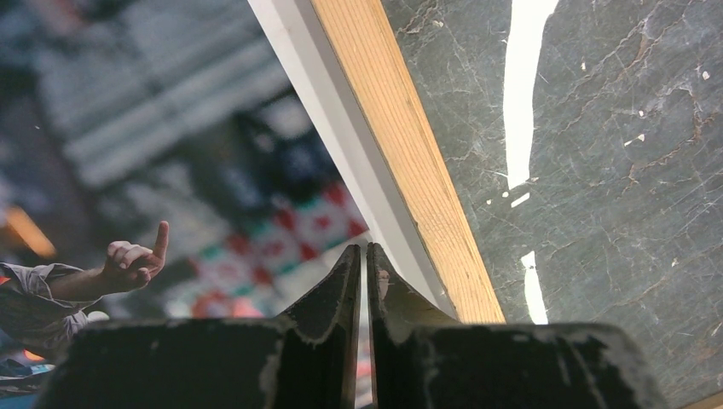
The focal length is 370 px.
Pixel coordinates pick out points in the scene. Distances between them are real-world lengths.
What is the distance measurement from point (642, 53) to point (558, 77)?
0.110ft

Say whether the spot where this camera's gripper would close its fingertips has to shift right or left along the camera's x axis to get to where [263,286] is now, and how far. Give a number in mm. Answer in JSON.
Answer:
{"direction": "left", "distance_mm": 40}

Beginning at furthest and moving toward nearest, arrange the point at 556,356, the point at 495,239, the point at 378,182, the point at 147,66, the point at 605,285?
1. the point at 605,285
2. the point at 495,239
3. the point at 378,182
4. the point at 147,66
5. the point at 556,356

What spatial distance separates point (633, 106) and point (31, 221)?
0.225 metres

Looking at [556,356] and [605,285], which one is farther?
[605,285]

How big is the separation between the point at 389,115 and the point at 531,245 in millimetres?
91

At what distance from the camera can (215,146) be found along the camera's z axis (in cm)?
12.2

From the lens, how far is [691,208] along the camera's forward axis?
0.555 ft

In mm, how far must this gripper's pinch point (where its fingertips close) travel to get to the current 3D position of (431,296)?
36

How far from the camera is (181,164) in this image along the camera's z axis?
0.123 metres

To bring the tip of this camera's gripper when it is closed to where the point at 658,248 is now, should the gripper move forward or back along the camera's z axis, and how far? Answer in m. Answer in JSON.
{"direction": "forward", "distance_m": 0.027}

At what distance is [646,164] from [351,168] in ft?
0.420

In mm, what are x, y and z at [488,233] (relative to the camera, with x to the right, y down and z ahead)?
(52, 12, 158)

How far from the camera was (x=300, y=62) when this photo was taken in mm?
114

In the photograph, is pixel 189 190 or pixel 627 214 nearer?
pixel 189 190

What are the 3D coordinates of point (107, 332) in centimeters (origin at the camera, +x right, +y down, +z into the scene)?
(-2.4, 1.2, 3.4)

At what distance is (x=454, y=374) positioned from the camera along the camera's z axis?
3.1 cm

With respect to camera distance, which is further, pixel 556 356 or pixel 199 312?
pixel 199 312

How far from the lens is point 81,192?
0.121m

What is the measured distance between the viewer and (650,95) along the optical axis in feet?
0.473

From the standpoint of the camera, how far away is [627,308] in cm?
18.9

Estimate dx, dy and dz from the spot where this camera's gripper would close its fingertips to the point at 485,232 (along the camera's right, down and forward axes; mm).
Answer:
(53, -7, 9)

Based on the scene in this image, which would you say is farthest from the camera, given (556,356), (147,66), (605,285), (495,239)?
(605,285)

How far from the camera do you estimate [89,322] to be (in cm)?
14.2

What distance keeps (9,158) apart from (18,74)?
0.027 meters

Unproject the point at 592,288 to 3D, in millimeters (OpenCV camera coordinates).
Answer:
(110, 41, 180)
